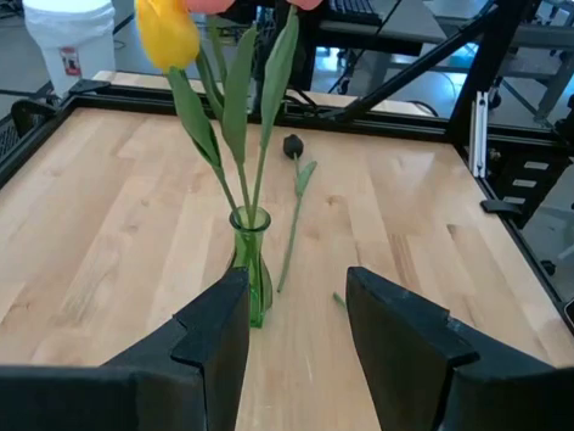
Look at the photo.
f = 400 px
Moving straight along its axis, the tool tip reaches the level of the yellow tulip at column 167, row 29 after 126 millimeters.
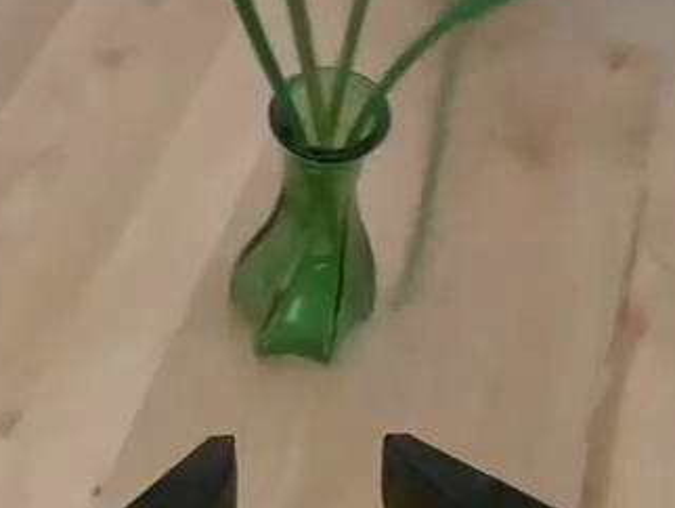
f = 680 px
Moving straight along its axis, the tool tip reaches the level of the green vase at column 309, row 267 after 160 millimeters.
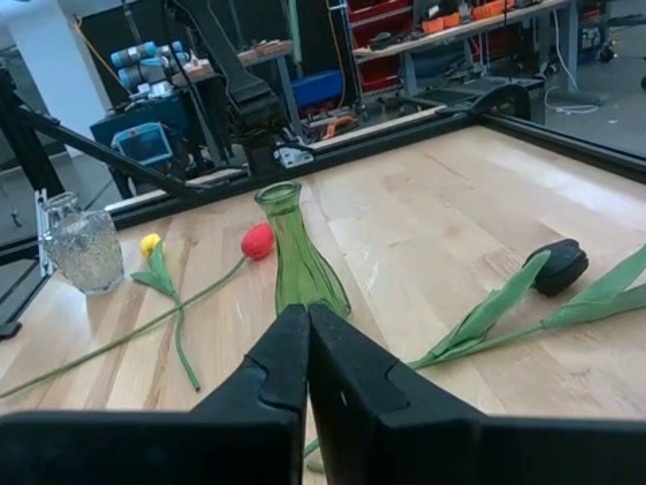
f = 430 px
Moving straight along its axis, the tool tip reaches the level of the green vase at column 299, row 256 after 217 millimeters.
